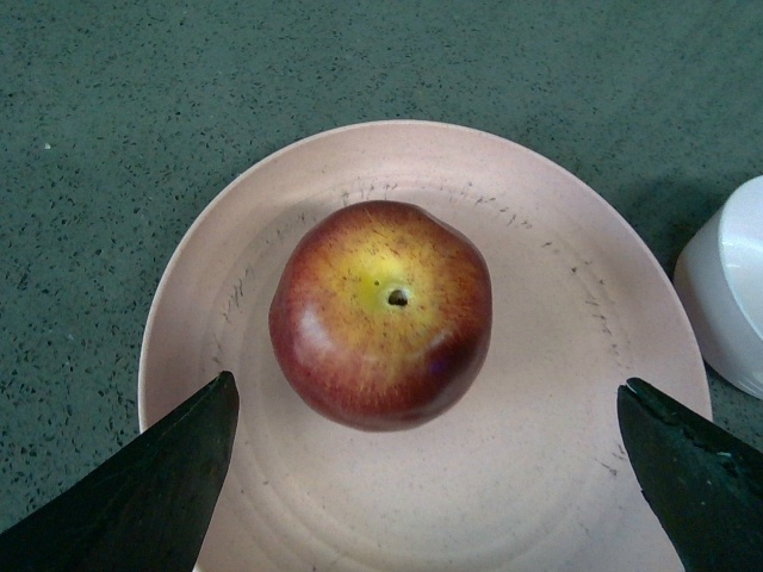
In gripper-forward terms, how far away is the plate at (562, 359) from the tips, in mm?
92 mm.
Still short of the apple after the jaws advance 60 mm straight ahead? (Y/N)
N.
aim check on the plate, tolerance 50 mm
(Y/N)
N.
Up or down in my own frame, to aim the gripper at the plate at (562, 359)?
Down.
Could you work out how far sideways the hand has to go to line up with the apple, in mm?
Left: 8 mm.
